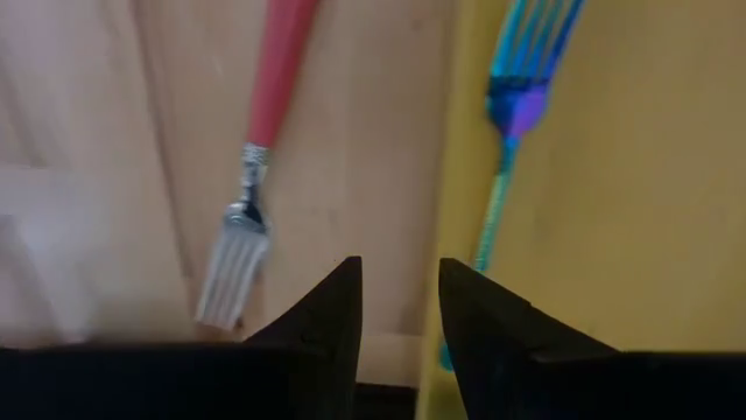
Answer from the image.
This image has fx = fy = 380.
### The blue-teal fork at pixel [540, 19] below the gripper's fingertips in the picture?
no

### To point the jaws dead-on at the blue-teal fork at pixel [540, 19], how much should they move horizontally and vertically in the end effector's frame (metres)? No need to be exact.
right: 0.06 / up: 0.08

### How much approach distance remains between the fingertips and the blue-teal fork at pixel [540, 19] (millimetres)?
74

